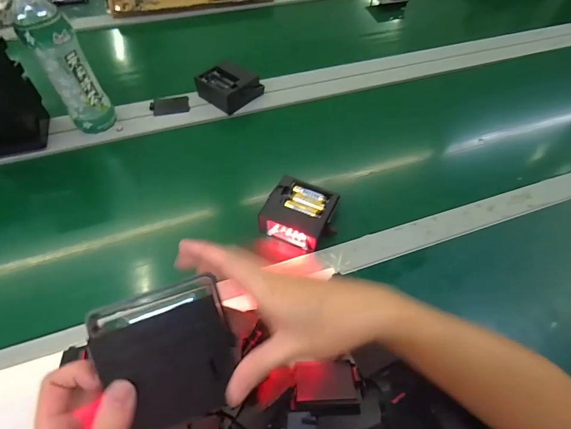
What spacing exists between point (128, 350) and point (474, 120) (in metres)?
1.724

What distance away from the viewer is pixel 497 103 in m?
1.401

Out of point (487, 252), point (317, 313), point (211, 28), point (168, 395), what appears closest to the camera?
point (317, 313)

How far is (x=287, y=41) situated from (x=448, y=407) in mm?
1017

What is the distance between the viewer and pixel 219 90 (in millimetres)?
584

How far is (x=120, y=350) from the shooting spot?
228 millimetres

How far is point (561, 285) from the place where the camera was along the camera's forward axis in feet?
1.372

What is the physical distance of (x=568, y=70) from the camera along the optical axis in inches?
42.72

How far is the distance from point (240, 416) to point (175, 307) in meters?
0.151

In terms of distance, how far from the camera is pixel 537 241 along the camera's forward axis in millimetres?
473

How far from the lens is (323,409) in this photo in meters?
0.335

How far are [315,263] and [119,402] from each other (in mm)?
268

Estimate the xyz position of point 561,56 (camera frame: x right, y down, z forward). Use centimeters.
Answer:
(93.3, -53.3, 109.3)

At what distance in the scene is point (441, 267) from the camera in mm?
437

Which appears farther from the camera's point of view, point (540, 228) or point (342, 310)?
point (540, 228)

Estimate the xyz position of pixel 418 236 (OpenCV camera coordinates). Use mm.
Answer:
(190, 31, 468)

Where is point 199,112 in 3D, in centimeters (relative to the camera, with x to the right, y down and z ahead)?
(-15.2, -18.2, 60.7)

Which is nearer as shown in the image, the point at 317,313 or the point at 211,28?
the point at 317,313

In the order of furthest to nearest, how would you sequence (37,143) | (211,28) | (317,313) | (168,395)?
(211,28)
(37,143)
(168,395)
(317,313)

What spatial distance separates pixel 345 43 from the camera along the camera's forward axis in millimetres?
1011

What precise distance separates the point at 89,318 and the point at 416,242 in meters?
0.392

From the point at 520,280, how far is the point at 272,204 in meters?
0.333

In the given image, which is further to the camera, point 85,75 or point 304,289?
point 85,75
